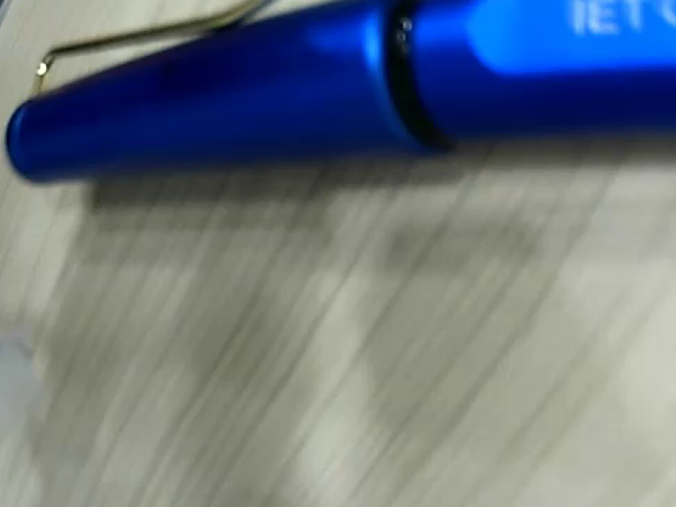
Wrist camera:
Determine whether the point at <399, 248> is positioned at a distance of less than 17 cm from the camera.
Yep
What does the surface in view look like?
It is a pale, greyish-beige surface with streaks like wood grain.
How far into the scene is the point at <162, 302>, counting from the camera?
9.1 cm
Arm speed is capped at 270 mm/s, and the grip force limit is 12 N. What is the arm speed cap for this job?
270 mm/s
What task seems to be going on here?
Possibly reaching to pick up a pen
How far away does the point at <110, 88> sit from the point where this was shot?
8.2 cm
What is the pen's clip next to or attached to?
The blue pen's barrel
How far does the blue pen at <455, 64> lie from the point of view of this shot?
5.5 cm
